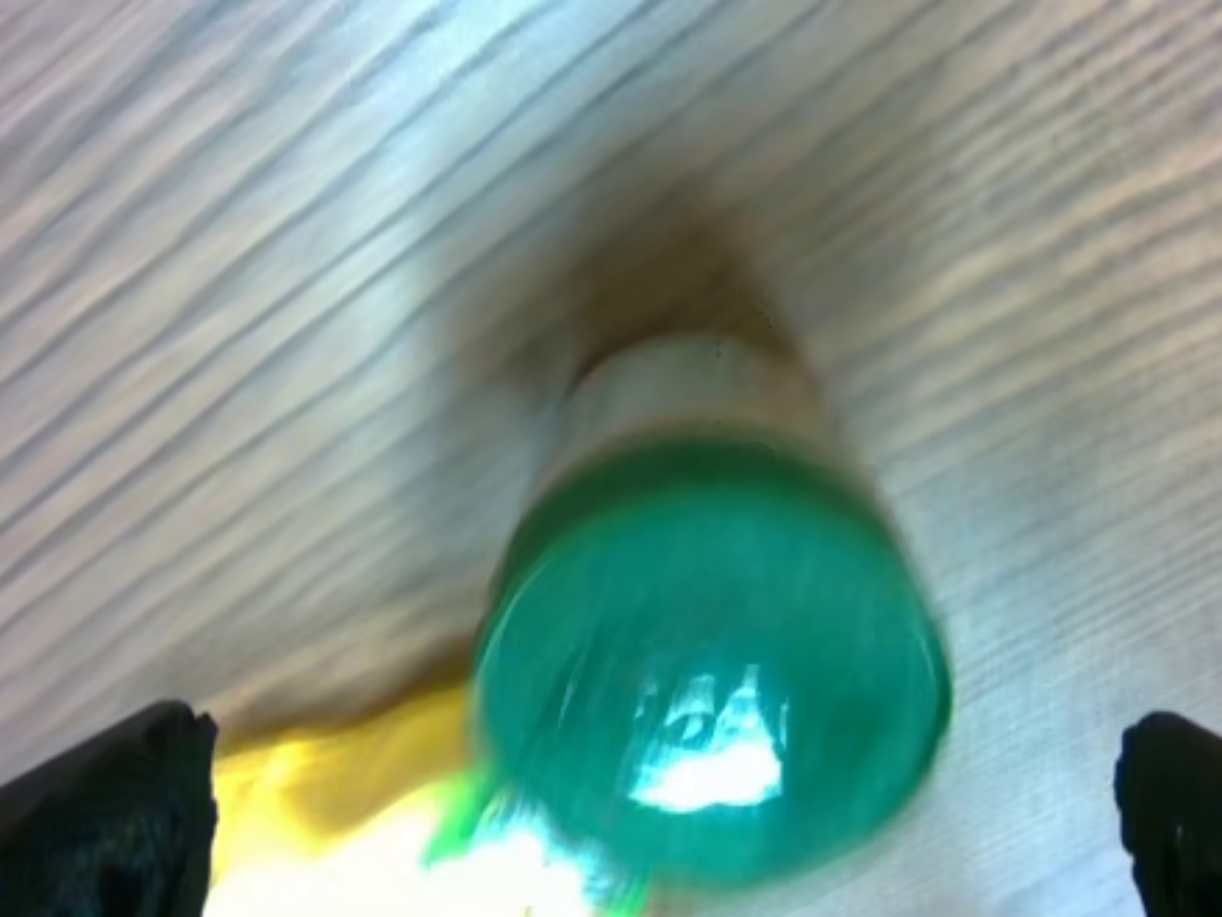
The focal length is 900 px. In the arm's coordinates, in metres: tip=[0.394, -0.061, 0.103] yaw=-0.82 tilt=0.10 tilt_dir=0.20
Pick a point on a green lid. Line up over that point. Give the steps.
Green lid: at (712, 676)
Going straight down, the gripper lands at: (681, 669)
Gap right in the image ~ 0.004 m
Gap up in the image ~ -0.001 m
Image right, in the arm's axes = (cos(yaw), sin(yaw)) = (cos(-0.82), sin(-0.82)) = (0.682, -0.731)
Image up, in the arm's axes = (-sin(yaw), cos(yaw)) = (0.731, 0.682)
Move = gap right * image right + gap up * image up = 0.004 * (0.682, -0.731) + (-0.001) * (0.731, 0.682) = (0.002, -0.004) m
New position = tip + move = (0.394, -0.061) + (0.002, -0.004) = (0.396, -0.065) m
Length of the move = sqrt(0.002**2 + (-0.004)**2) = 0.004 m
Already lined up (within 0.02 m)? 0.004 < 0.02, so yes
